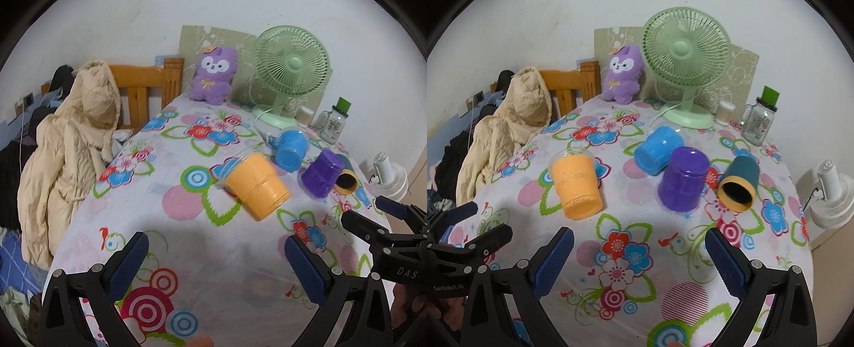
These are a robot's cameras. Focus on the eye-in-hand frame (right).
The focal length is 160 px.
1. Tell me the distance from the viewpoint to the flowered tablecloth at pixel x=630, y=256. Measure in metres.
It's about 0.191 metres away.
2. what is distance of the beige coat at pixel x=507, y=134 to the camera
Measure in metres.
About 0.436 metres.
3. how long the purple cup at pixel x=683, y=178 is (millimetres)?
It comes to about 92 millimetres.
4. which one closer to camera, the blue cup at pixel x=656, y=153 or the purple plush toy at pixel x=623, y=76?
Looks like the blue cup.
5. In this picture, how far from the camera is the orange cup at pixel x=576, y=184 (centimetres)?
The depth is 19.4 centimetres.
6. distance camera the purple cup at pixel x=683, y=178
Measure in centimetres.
The camera is 19.5 centimetres from the purple cup at pixel x=683, y=178.
